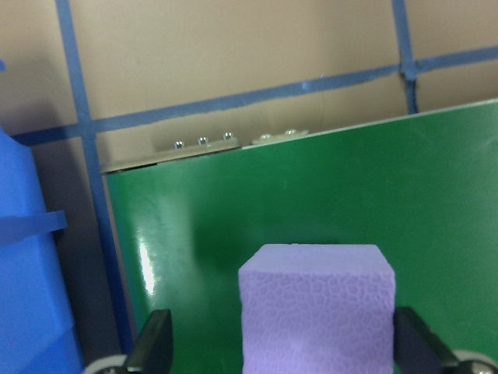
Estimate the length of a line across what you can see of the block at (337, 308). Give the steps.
Actual size ≈ 6.1 cm
Opposite edges: (242, 308), (394, 308)
Size in pixels = 394 − 242 = 152 px
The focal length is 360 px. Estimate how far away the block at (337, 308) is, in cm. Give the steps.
Distance from the camera = focal length × actual size ÷ size in pixels = 360 × 6.1 ÷ 152 = 14.4 cm
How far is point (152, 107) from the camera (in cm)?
26.8
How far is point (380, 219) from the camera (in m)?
0.202
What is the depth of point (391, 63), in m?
0.267
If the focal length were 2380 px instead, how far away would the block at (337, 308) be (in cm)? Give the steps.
Distance from the camera = focal length × actual size ÷ size in pixels = 2380 × 6.1 ÷ 152 = 95.5 cm
